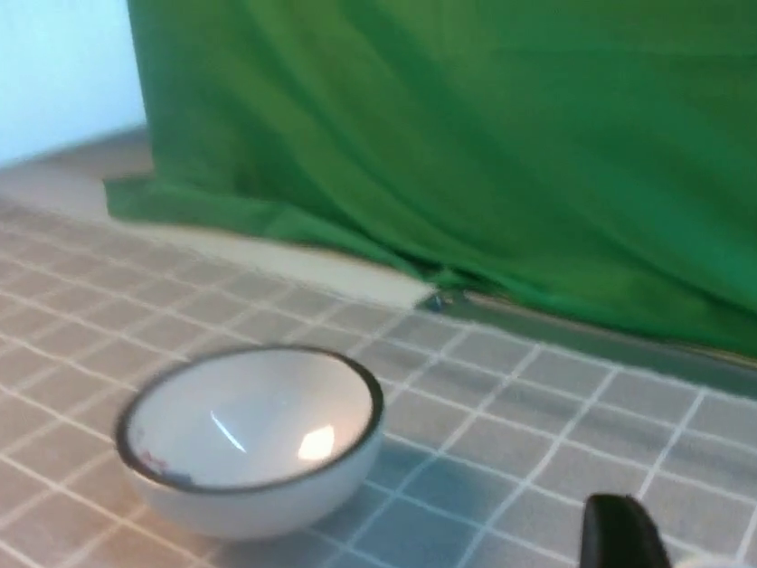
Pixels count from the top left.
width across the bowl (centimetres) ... 10.3
